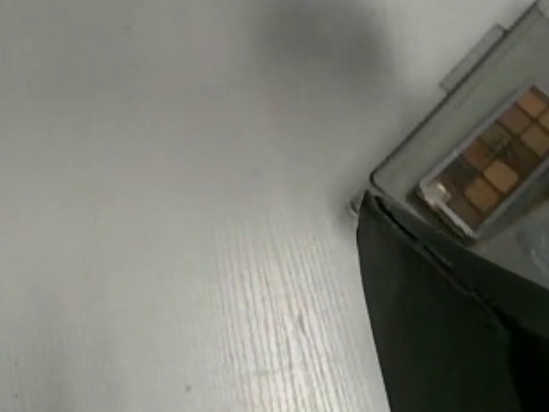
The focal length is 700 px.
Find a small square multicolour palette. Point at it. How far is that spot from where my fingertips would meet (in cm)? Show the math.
Where the fingertips would meet: pixel (170, 211), depth ≈ 14.9 cm
Small square multicolour palette: pixel (514, 145), depth ≈ 47.6 cm
Forward = object depth − fingertip depth = 47.6 − 14.9 = 32.7 cm
Right of the fingertips ≈ 22.1 cm
Down from the fingertips ≈ -0.9 cm
Distance = √(forward² + right² + down²) = √(32.7² + 22.1² + (-0.9)²) = 39.5 cm
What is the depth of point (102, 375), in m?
0.408
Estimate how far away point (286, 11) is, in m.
0.529
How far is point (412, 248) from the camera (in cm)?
11.5
